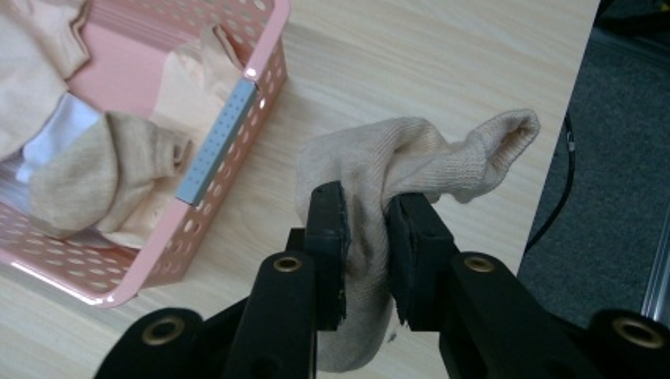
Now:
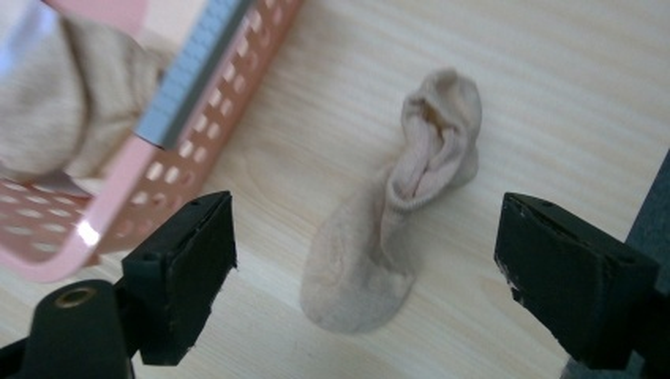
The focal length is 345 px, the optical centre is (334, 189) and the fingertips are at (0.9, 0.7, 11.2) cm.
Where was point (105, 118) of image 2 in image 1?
[131, 184]
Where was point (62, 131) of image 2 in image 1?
[99, 196]
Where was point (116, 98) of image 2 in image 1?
[141, 169]
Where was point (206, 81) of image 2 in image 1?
[221, 157]
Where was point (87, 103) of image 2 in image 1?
[119, 174]
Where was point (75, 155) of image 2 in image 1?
[106, 214]
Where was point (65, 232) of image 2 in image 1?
[106, 274]
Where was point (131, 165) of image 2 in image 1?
[173, 218]
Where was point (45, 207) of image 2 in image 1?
[82, 257]
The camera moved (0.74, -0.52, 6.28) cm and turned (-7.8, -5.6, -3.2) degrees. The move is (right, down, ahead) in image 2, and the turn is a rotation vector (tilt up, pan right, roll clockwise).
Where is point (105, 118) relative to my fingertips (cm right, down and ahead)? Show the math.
Same point in image 1: (131, 184)
Lens distortion: small
Corrected for the turn = (131, 184) rotated by (7.8, 5.6, 3.2) degrees = (174, 128)
Disparity in x = 174 - 105 = 69 px
Pixels from centre = 174 - 334 = -160 px
Depth = (focal length * move right - pixels from centre * move ahead) / disparity = (345 * 0.74 - (-160) * 6.28) / 69 = (255.3 - (-1004.8)) / 69 = 1260.1 / 69 = 18.3 cm
Right of the camera ~ -12.3 cm
Down from the camera ~ -3.8 cm
Offset = (right, down, depth) - fingertips = (-12.3, -3.8, 18.3) - (0.9, 0.7, 11.2) = (-13.2, -4.5, 7.1) cm
Would the fingertips close on that exact spot? no
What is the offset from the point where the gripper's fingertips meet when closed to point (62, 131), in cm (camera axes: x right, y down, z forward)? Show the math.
Same point in image 1: (99, 196)
Lens distortion: small
Corrected for the turn = (99, 196) rotated by (7.8, 5.6, 3.2) degrees = (145, 138)
Disparity in x = 145 - 62 = 83 px
Pixels from centre = 145 - 334 = -189 px
Depth = (focal length * move right - pixels from centre * move ahead) / disparity = (345 * 0.74 - (-189) * 6.28) / 83 = (255.3 - (-1186.92)) / 83 = 1442.22 / 83 = 17.4 cm
Right of the camera ~ -13.9 cm
Down from the camera ~ -2.9 cm
Offset = (right, down, depth) - fingertips = (-13.9, -2.9, 17.4) - (0.9, 0.7, 11.2) = (-14.8, -3.6, 6.2) cm
Would the fingertips close on that exact spot? no
